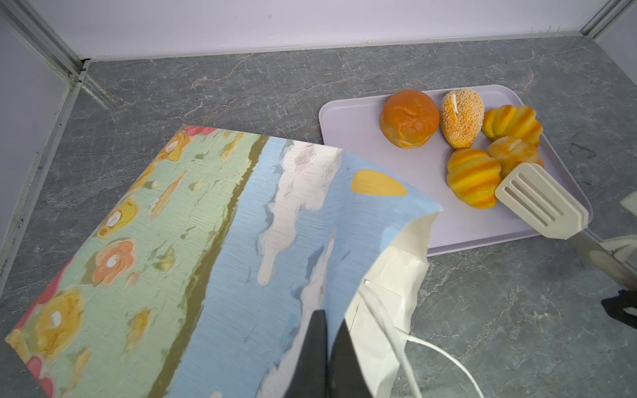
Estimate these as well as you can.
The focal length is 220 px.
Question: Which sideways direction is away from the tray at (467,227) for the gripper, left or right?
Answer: Left.

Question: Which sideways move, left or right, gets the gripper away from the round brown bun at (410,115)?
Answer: Left.

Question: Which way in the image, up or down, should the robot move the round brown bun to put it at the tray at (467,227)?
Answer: Down.

